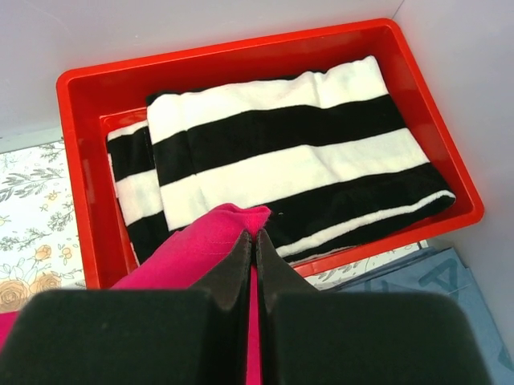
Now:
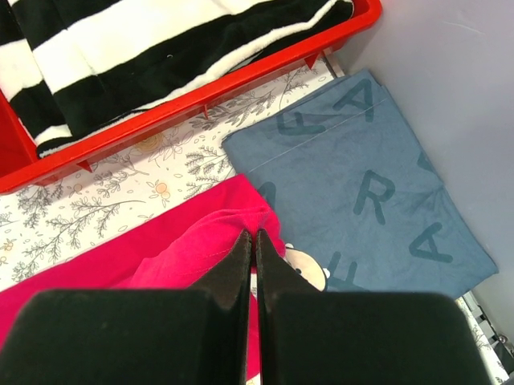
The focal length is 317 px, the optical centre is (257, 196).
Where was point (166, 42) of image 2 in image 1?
[280, 200]
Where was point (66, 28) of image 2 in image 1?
[195, 173]
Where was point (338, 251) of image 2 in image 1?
out of view
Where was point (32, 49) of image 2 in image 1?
[160, 184]
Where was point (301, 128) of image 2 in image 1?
hidden
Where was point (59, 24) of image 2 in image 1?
[190, 169]
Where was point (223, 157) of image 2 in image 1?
hidden
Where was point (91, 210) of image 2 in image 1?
hidden
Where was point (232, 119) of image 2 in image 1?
[321, 276]
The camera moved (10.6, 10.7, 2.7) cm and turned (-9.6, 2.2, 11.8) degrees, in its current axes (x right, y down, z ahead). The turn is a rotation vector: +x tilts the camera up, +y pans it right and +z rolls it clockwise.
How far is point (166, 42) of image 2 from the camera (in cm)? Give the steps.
In image 1: (280, 200)
Lens distortion: small
Corrected for the turn = (280, 200) rotated by (9.6, -2.2, -11.8) degrees = (263, 143)
Disparity in y = 143 - 42 = 101 px
Pixels from centre = 143 - 196 = -53 px
Depth = (focal length * move down - pixels from centre * move ahead) / disparity = (317 * 10.7 - (-53) * 2.7) / 101 = (3391.9 - (-143.1)) / 101 = 3535 / 101 = 35.0 cm
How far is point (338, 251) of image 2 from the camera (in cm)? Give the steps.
In image 1: out of view, so can't triangulate
Estimated depth ≈ 34.8 cm
